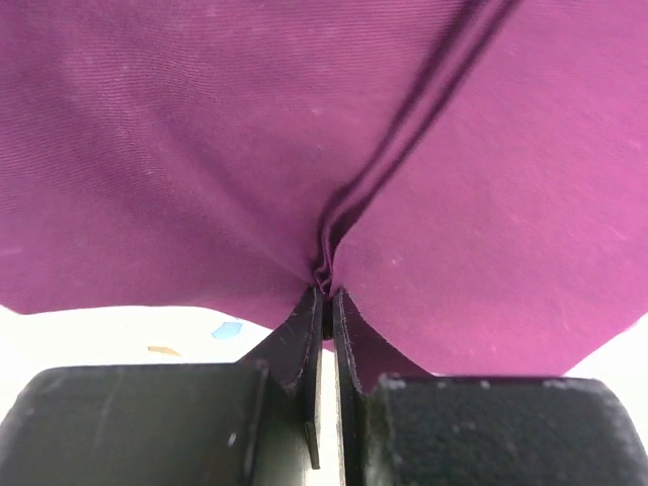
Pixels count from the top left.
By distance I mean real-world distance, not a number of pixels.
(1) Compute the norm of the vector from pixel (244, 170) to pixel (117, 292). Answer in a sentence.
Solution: They're about 0.065 meters apart.
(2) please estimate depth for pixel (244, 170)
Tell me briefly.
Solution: About 0.116 meters from the camera.
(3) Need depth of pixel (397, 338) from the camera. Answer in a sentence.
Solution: Its depth is about 0.169 meters.
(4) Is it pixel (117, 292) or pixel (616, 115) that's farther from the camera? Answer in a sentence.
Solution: Pixel (117, 292) is farther.
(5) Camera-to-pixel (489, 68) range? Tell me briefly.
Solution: Maybe 0.099 meters.
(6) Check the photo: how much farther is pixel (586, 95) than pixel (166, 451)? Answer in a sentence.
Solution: The gap is 0.076 meters.
